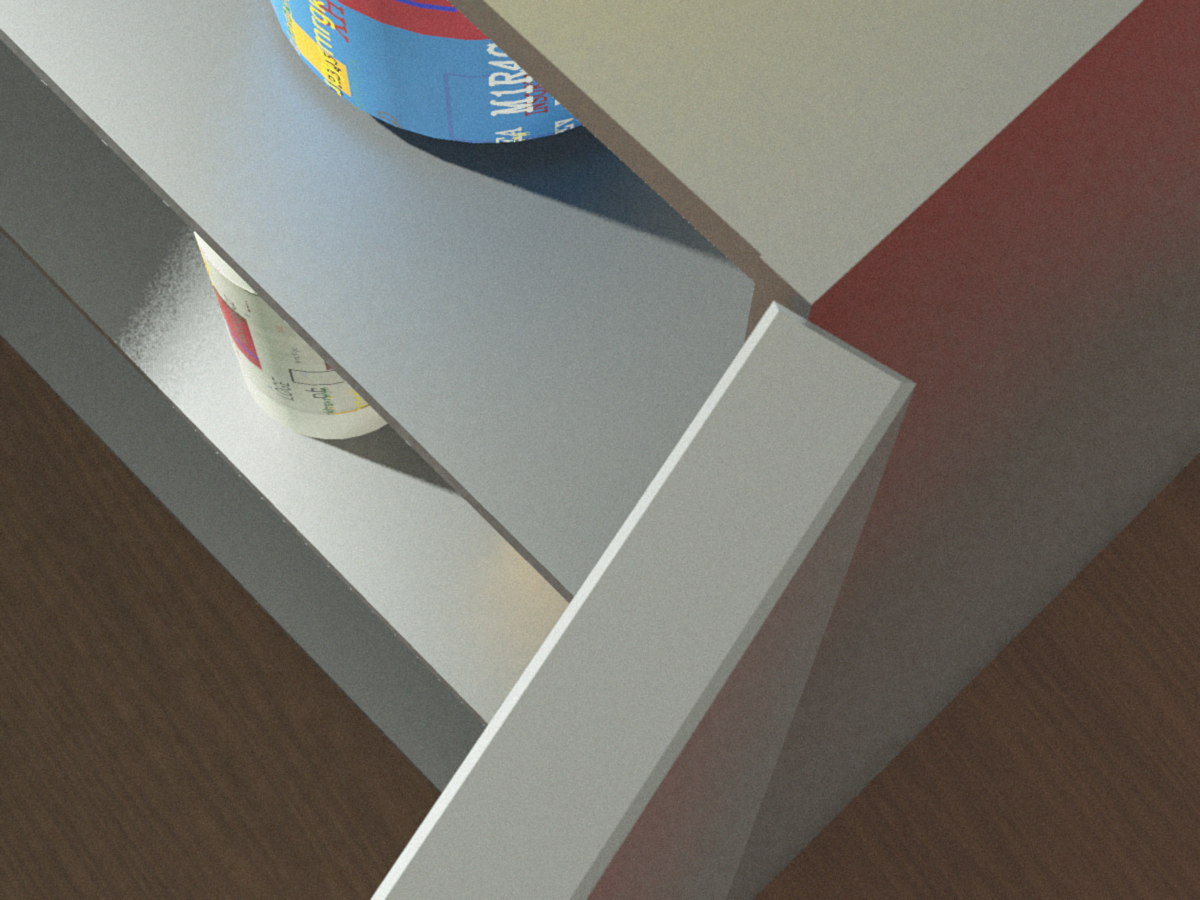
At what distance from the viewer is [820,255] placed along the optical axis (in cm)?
20.1

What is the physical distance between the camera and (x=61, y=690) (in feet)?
2.178

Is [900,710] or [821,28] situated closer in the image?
[821,28]

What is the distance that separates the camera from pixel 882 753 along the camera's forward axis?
2.019 ft

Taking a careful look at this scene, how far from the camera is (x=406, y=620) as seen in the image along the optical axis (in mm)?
507

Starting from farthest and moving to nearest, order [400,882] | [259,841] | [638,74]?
[259,841], [638,74], [400,882]

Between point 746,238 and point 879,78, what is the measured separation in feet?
0.065

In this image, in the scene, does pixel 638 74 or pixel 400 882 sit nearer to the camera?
pixel 400 882

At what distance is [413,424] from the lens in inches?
14.14

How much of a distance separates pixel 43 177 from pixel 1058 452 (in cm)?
25.2

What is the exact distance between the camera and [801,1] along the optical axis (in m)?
0.210

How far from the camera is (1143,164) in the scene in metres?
0.271

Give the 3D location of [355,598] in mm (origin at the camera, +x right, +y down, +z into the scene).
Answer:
(-69, 42, 668)

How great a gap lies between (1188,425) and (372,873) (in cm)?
24.9

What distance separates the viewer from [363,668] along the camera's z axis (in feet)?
2.168

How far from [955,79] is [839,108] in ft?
0.035

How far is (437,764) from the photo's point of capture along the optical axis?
652 millimetres

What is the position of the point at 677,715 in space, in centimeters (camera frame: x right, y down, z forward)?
(0.6, 2.1, 18.7)

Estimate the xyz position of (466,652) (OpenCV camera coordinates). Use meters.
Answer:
(-0.029, 0.043, 0.505)

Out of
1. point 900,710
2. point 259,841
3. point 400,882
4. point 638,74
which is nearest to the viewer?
point 400,882

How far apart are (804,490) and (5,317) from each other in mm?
540

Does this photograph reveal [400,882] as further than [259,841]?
No

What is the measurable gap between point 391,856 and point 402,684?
4.7 cm
